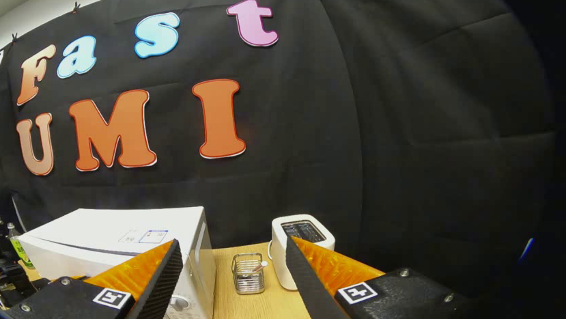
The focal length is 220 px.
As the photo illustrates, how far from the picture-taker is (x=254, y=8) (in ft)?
2.354

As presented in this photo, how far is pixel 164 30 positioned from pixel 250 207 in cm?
86.8

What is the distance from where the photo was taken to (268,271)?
0.577 metres

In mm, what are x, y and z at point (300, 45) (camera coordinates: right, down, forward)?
(103, -539, 814)

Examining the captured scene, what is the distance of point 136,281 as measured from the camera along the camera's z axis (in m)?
0.078

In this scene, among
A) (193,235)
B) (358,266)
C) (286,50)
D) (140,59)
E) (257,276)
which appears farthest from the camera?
(286,50)

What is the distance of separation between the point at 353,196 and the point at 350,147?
0.780 feet

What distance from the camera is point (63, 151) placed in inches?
21.52

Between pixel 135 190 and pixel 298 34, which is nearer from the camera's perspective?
pixel 135 190

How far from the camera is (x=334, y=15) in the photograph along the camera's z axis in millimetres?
864

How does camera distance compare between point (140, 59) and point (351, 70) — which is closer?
point (140, 59)

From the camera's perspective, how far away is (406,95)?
701mm

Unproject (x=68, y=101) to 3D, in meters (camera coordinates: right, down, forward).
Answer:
(-0.848, -0.261, 0.530)

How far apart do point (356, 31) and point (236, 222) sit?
1.063m

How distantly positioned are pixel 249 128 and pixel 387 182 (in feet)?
2.011

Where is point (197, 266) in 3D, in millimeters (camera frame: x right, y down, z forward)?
(-142, 227, 336)

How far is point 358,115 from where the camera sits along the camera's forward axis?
91.6cm

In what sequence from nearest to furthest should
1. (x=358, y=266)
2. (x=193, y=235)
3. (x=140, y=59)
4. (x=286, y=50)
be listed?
(x=358, y=266), (x=193, y=235), (x=140, y=59), (x=286, y=50)

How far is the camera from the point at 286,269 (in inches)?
18.16

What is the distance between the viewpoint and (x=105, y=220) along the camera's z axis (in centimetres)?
38.8

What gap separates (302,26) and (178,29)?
1.785ft

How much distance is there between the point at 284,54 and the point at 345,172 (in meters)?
0.601

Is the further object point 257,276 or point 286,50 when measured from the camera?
point 286,50
